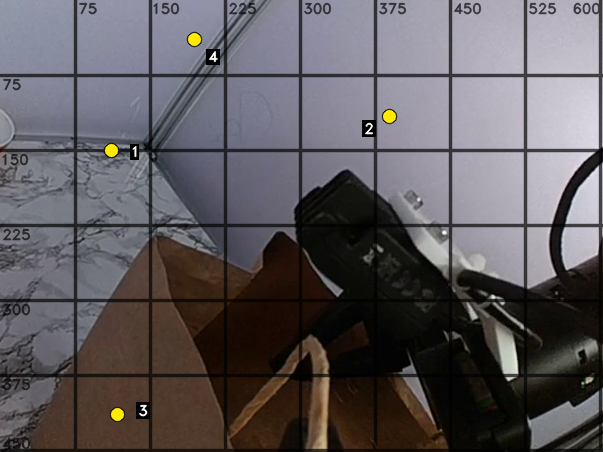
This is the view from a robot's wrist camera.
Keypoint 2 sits 674 millimetres from the camera.
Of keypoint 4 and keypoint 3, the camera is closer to keypoint 3.
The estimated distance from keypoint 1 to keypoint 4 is 271 millimetres.
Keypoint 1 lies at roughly 743 millimetres from the camera.
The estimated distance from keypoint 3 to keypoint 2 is 616 millimetres.
